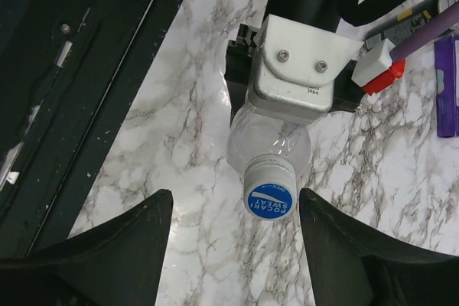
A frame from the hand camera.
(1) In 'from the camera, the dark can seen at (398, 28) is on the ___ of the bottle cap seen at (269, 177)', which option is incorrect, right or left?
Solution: left
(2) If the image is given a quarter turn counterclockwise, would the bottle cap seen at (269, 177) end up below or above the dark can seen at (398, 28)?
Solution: below
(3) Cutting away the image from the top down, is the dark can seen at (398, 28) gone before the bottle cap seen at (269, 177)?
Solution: yes
